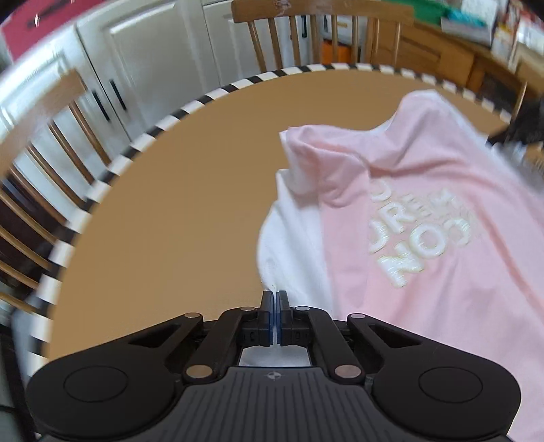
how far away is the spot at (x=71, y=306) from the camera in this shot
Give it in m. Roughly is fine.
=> 0.16
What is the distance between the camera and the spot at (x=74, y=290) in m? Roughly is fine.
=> 0.16
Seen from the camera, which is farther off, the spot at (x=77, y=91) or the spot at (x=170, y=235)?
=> spot at (x=77, y=91)
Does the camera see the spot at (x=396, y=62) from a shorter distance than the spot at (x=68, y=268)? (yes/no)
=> no
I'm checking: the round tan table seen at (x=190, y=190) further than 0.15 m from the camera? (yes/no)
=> yes
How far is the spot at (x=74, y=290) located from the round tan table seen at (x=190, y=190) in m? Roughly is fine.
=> 0.13
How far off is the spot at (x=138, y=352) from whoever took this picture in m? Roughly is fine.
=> 0.06
